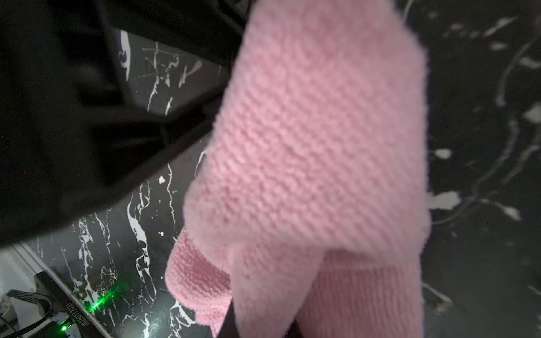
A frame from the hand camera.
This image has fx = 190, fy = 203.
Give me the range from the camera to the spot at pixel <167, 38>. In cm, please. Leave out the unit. 7.8
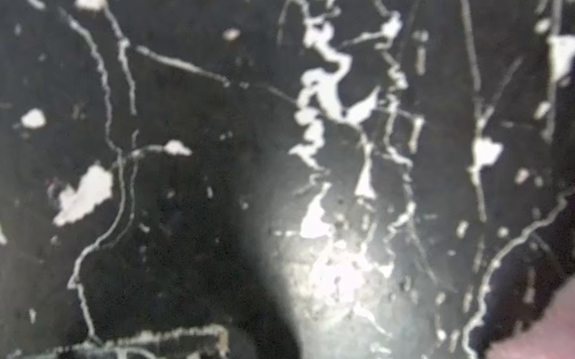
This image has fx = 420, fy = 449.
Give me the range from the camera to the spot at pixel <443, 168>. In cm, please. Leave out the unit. 9.5
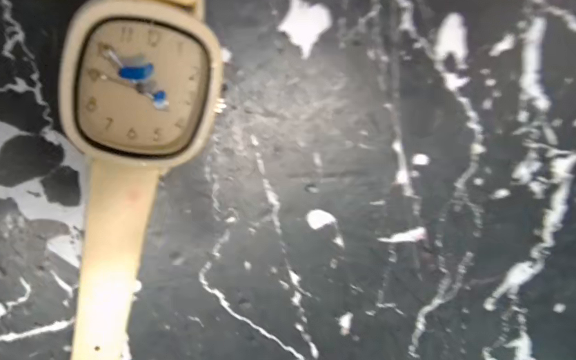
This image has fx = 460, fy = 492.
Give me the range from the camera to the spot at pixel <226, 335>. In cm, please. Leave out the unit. 14.1
